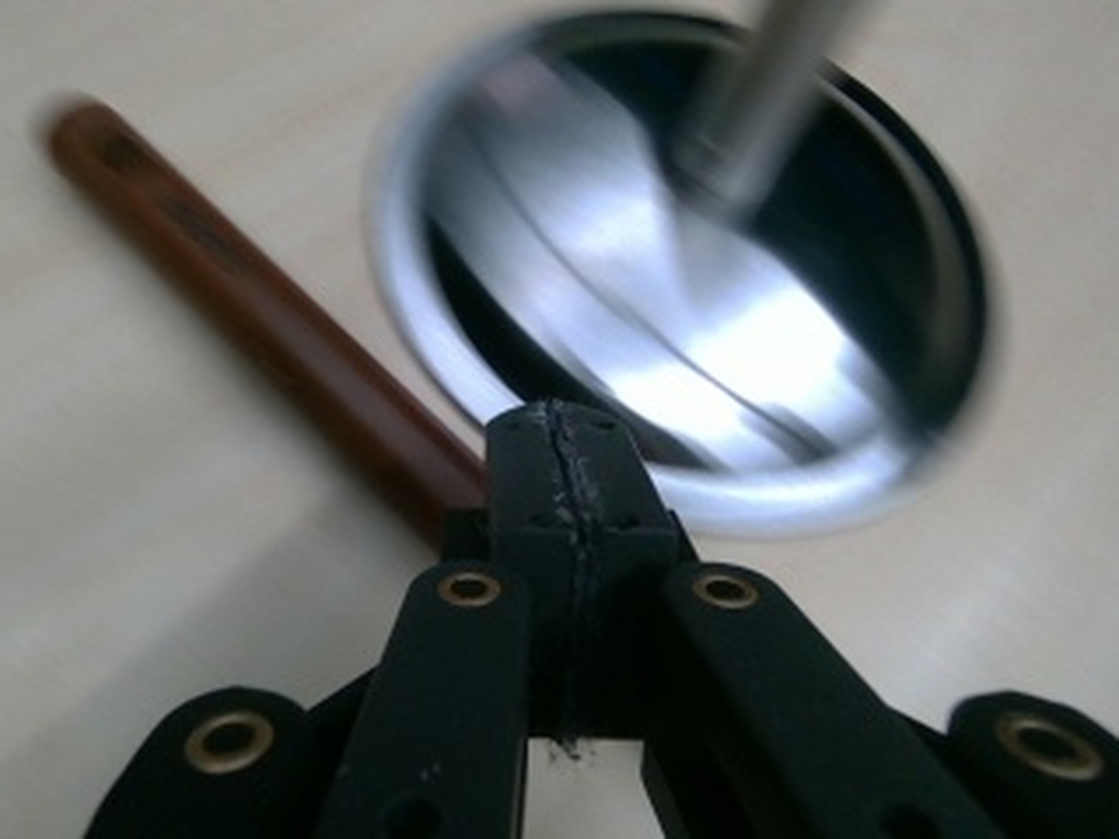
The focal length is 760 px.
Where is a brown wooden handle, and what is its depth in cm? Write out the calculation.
Pixel: (414, 459)
Edge pixels: (240, 342), (296, 285)
Apparent size = √((296 - 240)² + (342 - 285)²) = 80 px
Actual size ≈ 1.6 cm
Distance from the camera = focal length · actual size / apparent size = 760 · 1.6 / 80 = 15.2 cm
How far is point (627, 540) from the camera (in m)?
0.077
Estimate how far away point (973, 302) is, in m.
0.180
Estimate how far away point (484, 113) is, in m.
0.183
